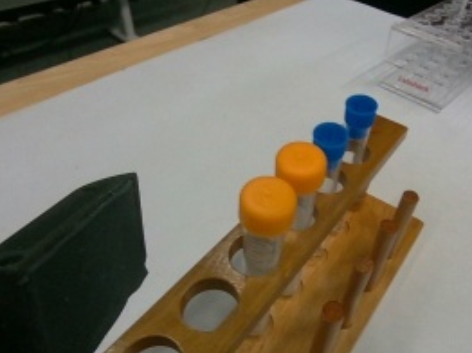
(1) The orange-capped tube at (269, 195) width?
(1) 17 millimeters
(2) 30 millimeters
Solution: 1
